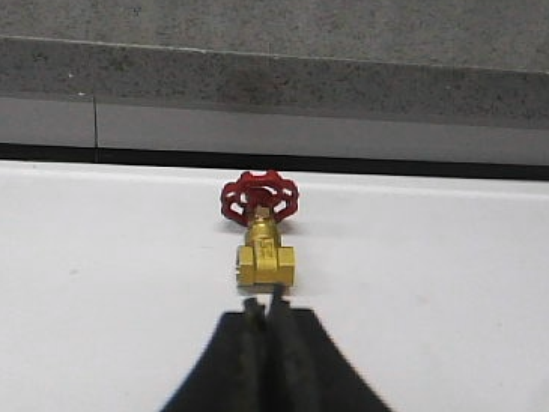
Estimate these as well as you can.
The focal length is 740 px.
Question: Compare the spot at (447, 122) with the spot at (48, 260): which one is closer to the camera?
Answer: The spot at (48, 260).

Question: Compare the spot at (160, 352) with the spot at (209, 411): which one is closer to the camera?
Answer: The spot at (209, 411).

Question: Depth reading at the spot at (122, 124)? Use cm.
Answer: It's roughly 53.2 centimetres from the lens.

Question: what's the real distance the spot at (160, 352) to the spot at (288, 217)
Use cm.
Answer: The distance is about 15.0 centimetres.

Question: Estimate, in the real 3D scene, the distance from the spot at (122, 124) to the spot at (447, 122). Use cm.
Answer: About 23.9 centimetres apart.

